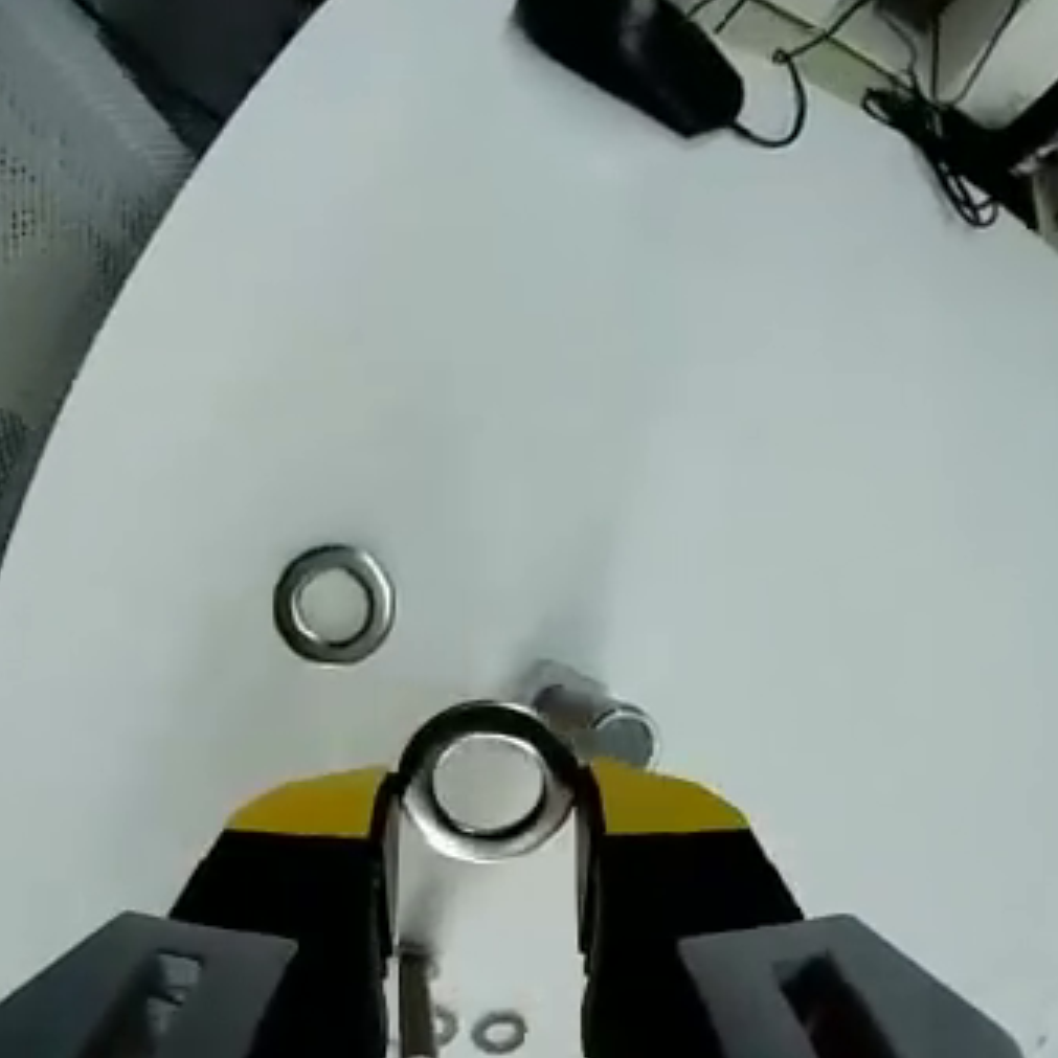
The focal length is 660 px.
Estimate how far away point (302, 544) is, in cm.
20.1
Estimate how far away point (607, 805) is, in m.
0.09
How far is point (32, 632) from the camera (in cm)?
18.4
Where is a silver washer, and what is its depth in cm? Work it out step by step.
Pixel: (337, 557)
Opposite edges: (274, 604), (394, 604)
Apparent span = 394 − 274 = 120 px
True span ≈ 3.7 cm
Depth = focal length × true span ÷ apparent span = 660 × 3.7 ÷ 120 = 20.4 cm
